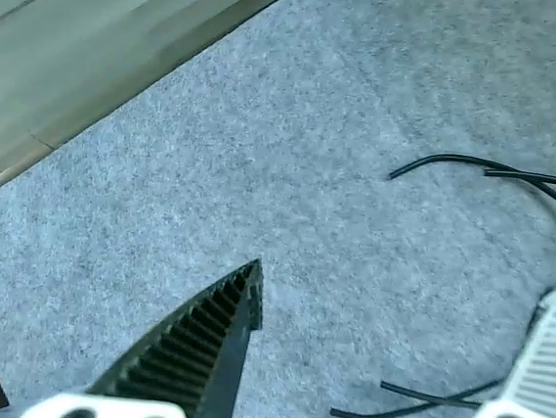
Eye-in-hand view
Q1. Estimate how far from the lens the surface at (472, 27) is. Answer in millimeters. Tell me briefly.
A1. The surface at (472, 27) is at a depth of 302 mm.

Q2. In this picture, how far from the camera is the surface at (158, 299)? Answer in millimeters. Tell me briefly.
A2. From where the picture was taken, the surface at (158, 299) is about 284 mm away.

Q3. From where the camera sits, does the surface at (484, 309) lie nearer than the surface at (327, 13)?
A3. Yes

Q4. I'd like the distance from the camera to the surface at (40, 341). Answer in millimeters. Tell me briefly.
A4. The camera sees the surface at (40, 341) at a depth of 287 mm.

